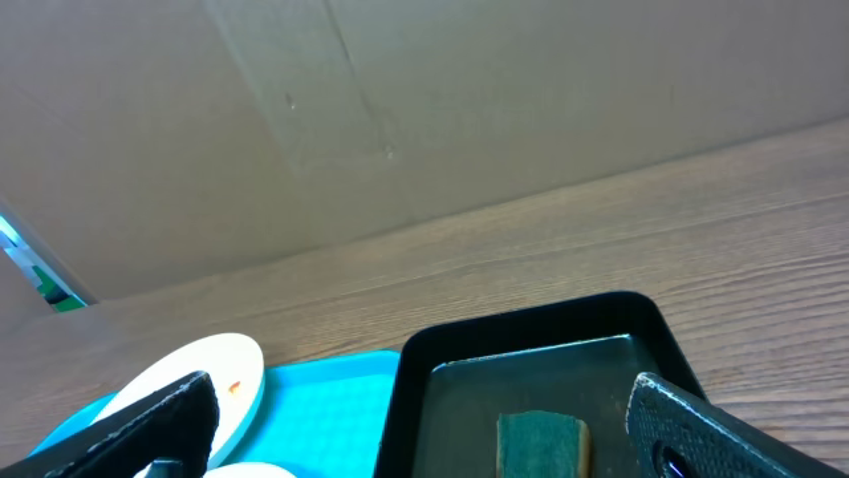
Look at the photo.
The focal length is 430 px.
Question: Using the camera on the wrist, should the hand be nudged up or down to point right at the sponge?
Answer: To aim directly at the sponge, the end effector must shift, in its own camera frame, down.

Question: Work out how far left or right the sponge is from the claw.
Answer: The TCP must translate sideways to align with the sponge, by 6.8 centimetres to the right.

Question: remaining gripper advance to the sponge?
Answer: The axial distance from the jaws to the sponge is 10.0 centimetres.

